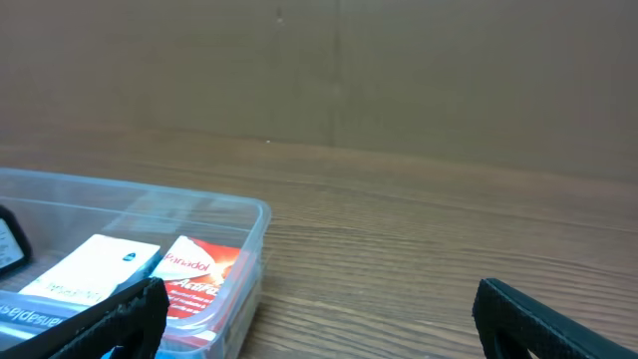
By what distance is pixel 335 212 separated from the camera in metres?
0.442

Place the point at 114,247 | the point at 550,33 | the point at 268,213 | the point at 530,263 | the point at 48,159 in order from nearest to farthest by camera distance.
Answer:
the point at 268,213
the point at 114,247
the point at 530,263
the point at 550,33
the point at 48,159

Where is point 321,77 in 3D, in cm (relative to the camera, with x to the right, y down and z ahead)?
(1.0, -17.8, 57.2)

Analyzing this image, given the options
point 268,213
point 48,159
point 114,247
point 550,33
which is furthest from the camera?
point 48,159

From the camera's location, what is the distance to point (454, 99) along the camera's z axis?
542mm

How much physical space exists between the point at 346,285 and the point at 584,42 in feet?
1.614

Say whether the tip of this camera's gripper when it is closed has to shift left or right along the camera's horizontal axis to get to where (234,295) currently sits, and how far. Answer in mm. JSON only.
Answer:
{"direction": "left", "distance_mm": 50}

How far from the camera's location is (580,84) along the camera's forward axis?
1.615 ft

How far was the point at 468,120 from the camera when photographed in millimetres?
554

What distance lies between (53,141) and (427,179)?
70.8 centimetres

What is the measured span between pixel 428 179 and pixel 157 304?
0.499 m

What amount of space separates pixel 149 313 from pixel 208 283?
0.549ft

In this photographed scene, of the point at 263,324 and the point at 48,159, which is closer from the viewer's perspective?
the point at 263,324

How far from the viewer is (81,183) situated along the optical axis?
0.307 meters

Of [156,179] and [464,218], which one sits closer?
[464,218]

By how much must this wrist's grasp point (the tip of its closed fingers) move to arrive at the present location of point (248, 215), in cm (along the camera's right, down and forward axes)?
(-5.9, -0.1, 19.1)

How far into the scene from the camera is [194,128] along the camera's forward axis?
680 millimetres

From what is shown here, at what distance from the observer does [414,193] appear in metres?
0.493

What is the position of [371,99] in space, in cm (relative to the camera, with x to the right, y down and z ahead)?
(9.8, -13.9, 57.2)

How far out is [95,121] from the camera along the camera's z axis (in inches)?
28.63

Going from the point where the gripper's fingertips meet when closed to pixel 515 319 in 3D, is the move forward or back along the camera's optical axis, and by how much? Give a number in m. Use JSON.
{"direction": "back", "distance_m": 0.020}

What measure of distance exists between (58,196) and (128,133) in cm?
39.5

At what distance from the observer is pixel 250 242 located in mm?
237

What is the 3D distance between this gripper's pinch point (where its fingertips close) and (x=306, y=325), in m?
0.219

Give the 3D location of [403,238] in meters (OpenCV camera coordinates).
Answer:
(0.108, 0.075, 0.400)

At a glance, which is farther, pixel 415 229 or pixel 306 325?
pixel 415 229

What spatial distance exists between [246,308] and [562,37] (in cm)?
56.1
